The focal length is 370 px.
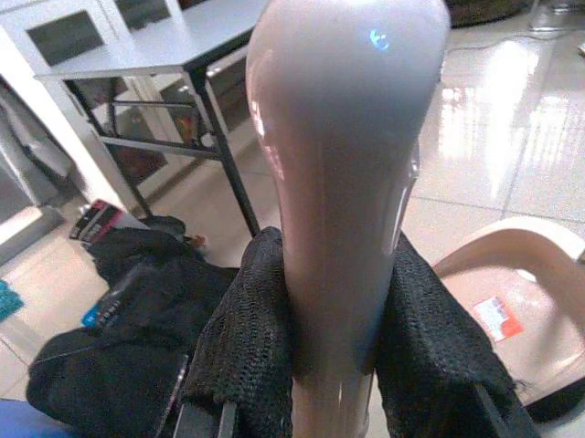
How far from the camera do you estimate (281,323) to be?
6.6cm

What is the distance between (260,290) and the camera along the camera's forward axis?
0.069 meters

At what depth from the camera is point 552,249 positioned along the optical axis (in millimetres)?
530

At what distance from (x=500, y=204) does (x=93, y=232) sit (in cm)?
113.8

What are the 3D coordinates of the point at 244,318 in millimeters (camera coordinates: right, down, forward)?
(-9, 16, 63)

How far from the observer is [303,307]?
0.066 meters

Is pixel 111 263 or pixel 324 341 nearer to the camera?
pixel 324 341

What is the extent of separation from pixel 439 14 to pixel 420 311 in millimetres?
52

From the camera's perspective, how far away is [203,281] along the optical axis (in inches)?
33.98

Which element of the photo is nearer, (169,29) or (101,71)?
(101,71)

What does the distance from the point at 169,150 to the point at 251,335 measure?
96.1 centimetres

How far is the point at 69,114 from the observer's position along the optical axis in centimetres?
129.0

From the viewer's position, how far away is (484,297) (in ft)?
1.987

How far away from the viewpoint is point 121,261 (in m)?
0.940

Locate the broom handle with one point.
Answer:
(343, 182)

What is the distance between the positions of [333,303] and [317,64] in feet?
0.131

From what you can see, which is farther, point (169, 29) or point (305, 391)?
point (169, 29)

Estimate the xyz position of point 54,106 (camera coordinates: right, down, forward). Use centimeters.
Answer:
(-83.1, -39.8, 127.5)
